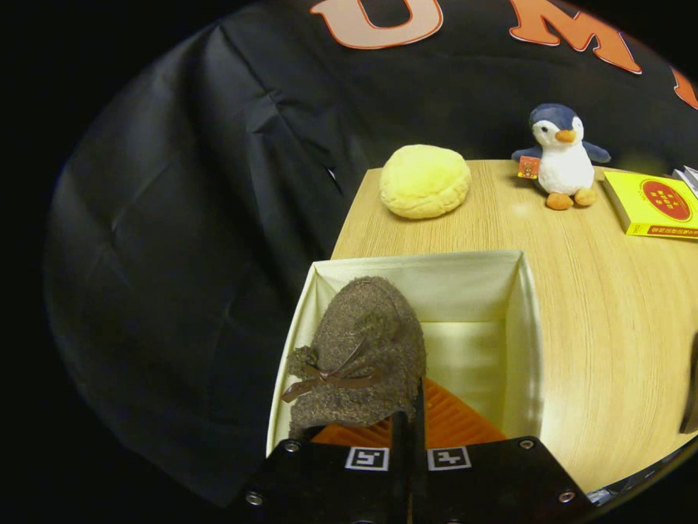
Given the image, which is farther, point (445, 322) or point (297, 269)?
point (297, 269)

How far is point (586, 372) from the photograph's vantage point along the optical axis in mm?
189

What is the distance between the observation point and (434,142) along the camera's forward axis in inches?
25.69

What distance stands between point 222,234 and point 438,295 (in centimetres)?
67.0

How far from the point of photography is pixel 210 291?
2.048 feet

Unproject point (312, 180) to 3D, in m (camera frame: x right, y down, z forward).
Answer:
(-0.146, -0.342, 0.892)

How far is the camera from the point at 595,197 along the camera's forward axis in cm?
28.4

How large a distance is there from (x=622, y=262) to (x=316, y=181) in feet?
3.07

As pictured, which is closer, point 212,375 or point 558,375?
point 558,375

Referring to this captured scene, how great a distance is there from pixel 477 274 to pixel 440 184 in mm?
245

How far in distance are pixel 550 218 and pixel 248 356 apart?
2.818ft

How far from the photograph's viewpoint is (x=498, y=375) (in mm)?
225

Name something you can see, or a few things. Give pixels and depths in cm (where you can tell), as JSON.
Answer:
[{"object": "open cream storage box", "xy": [524, 337]}, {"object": "plush penguin", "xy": [562, 154], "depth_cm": 28.1}, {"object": "wooden table", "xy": [624, 313], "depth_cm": 19.2}, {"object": "yellow round cushion", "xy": [424, 180], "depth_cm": 38.4}, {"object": "brown fuzzy shoe", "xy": [360, 345]}]

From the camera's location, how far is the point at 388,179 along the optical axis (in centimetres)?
42.6

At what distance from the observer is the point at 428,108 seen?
551 millimetres

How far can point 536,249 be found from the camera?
0.33 meters

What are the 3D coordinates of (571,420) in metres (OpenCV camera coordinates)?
(0.265, 0.233, 0.162)

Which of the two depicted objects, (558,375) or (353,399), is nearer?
(353,399)
